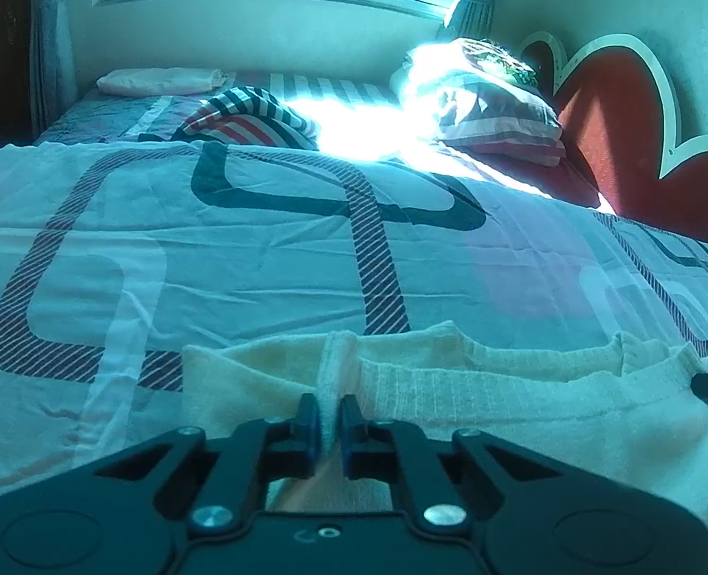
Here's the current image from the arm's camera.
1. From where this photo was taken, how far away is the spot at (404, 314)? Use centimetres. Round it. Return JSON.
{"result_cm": 24}
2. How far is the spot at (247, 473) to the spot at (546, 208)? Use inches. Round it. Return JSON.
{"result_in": 17}
